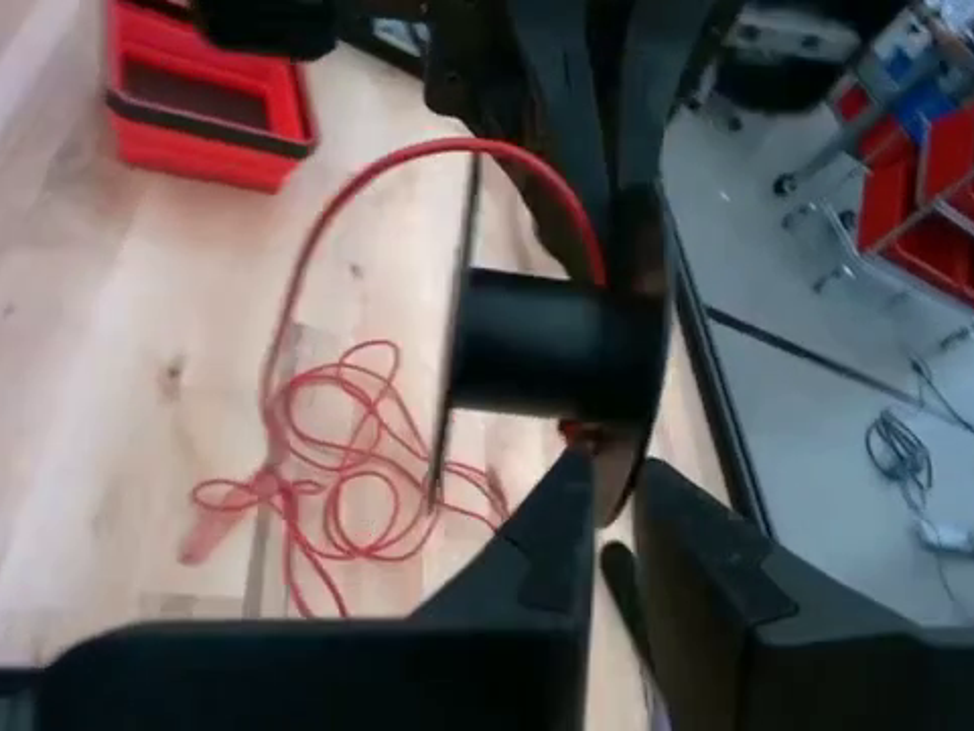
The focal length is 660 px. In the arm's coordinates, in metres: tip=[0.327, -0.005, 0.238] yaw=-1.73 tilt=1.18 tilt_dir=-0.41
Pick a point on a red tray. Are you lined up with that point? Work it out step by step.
Red tray: pixel (210, 130)
Where the gripper would land if it went straight down: below the image
Gap right in the image ≈ -0.134 m
Gap up in the image ≈ 0.294 m
Image right, in the arm's axes = (cos(yaw), sin(yaw)) = (cos(-1.73), sin(-1.73)) = (-0.159, -0.987)
Image up, in the arm's axes = (-sin(yaw), cos(yaw)) = (0.987, -0.159)
Move = gap right * image right + gap up * image up = -0.134 * (-0.159, -0.987) + 0.294 * (0.987, -0.159) = (0.311, 0.086) m
Target = tip + move = (0.327, -0.005) + (0.311, 0.086) = (0.638, 0.081) m
Distance to move = sqrt(0.311^2 + 0.086^2) = 0.323 m
Lined up (within 0.02 m)? 0.323 >= 0.02, so no
